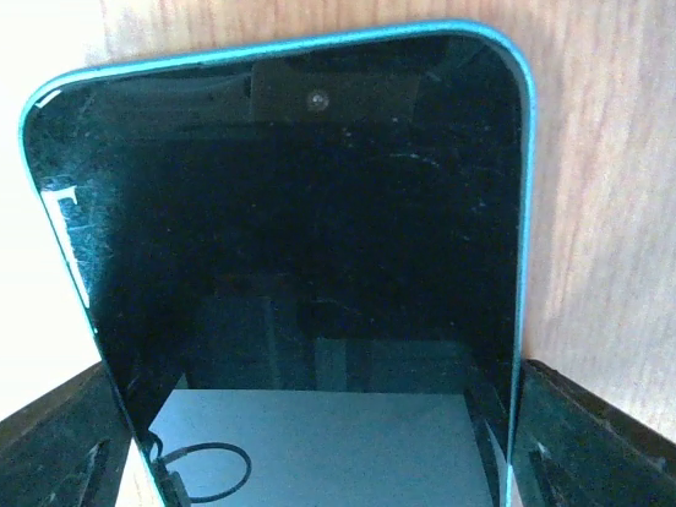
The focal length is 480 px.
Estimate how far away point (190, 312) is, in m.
0.081
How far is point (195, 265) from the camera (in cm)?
7.7
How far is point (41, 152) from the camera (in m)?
0.070
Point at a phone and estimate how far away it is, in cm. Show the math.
Pixel: (292, 219)
Endpoints: (67, 263), (525, 263)
Size in pixels = 525 − 67 = 458 px
Real size ≈ 7.4 cm
Distance from the camera = focal length × real size ÷ size in pixels = 480 × 7.4 ÷ 458 = 7.8 cm
